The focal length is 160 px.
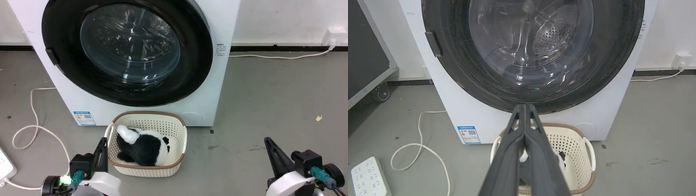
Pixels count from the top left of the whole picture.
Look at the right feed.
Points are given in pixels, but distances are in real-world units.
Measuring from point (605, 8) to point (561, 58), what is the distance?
166 mm

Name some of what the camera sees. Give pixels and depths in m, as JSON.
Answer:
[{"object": "power strip", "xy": [370, 184], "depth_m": 0.583}]

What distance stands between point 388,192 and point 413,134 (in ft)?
0.972

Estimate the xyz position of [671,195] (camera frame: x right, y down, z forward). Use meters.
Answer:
(0.506, 0.329, 0.481)

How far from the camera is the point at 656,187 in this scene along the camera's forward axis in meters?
0.506

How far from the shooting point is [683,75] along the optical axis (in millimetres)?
1007

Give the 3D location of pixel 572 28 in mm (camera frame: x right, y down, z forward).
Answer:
(132, -184, 412)

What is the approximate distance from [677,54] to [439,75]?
133.3 cm

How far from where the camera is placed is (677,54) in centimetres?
92.4

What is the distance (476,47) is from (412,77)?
974 millimetres

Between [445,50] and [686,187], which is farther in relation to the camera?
[686,187]

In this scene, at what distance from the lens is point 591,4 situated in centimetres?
36.3

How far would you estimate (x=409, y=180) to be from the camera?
0.612 m

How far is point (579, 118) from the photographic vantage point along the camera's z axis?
22.25 inches

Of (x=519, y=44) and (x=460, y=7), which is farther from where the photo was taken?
(x=519, y=44)

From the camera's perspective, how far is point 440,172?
2.051 feet

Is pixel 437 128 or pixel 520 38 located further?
pixel 437 128

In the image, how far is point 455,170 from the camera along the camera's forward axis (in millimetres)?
624
